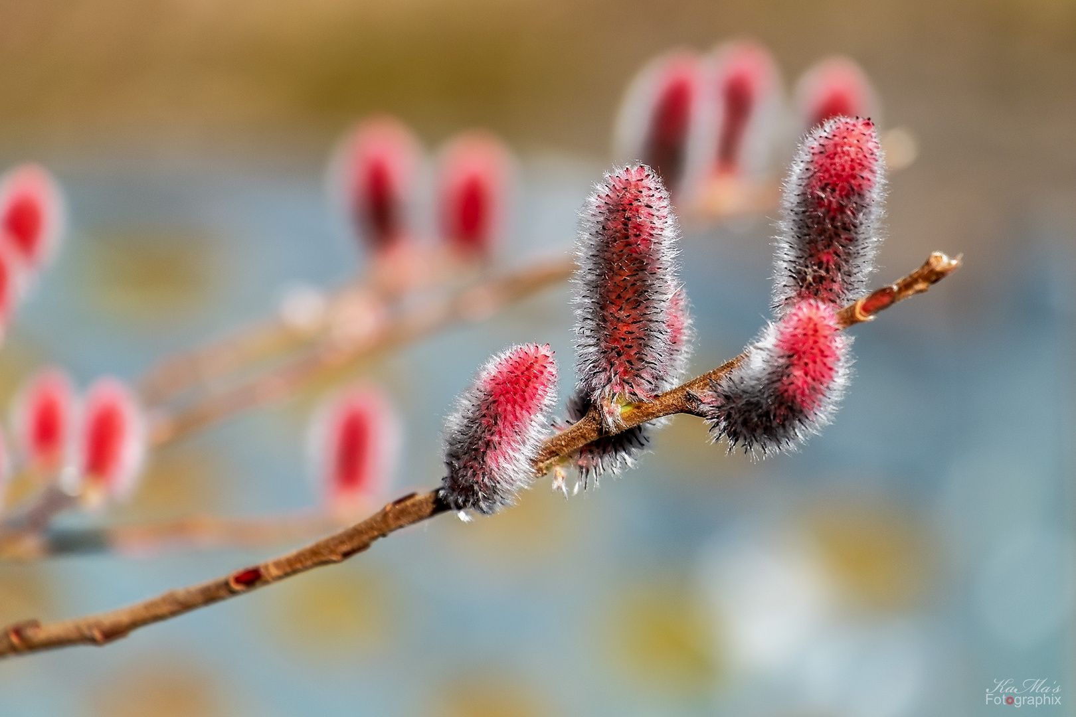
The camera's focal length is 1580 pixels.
How far is the fuzzy catkin located at (x=626, y=289) from me, looking through this camera? Approx. 0.186 m
What's the depth to the point at (x=618, y=184)? Approx. 0.184 m
Distance of the point at (x=547, y=385) from the lens? Approx. 0.189 m
In the actual world, the fuzzy catkin located at (x=626, y=289) is how far from the point at (x=466, y=449)? Approx. 0.028 m
how far is it the point at (x=618, y=184) to the point at (x=547, y=385) Approx. 0.025 m
depth from camera for the point at (x=639, y=241) Approx. 0.184 m
Please report the distance between the lens and the point at (x=466, y=449). Approx. 0.191 m
